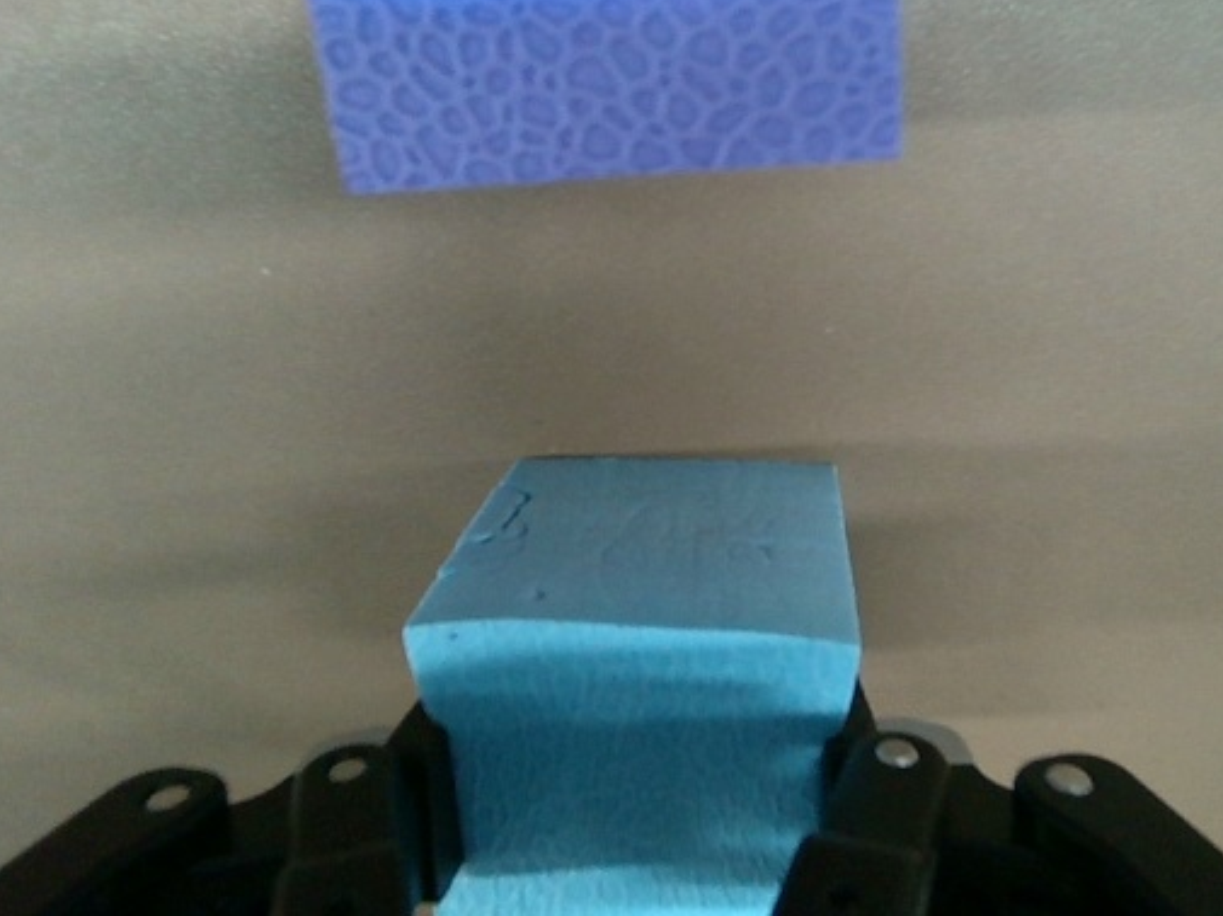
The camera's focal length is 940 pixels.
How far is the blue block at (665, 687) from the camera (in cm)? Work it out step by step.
True span ≈ 5.6 cm
Endpoints: (420, 687), (853, 687)
Apparent span = 853 - 420 = 433 px
Distance = focal length · true span / apparent span = 940 · 5.6 / 433 = 12.2 cm
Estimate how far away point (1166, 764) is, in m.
0.187
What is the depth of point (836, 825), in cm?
10.1
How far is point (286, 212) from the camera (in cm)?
16.0
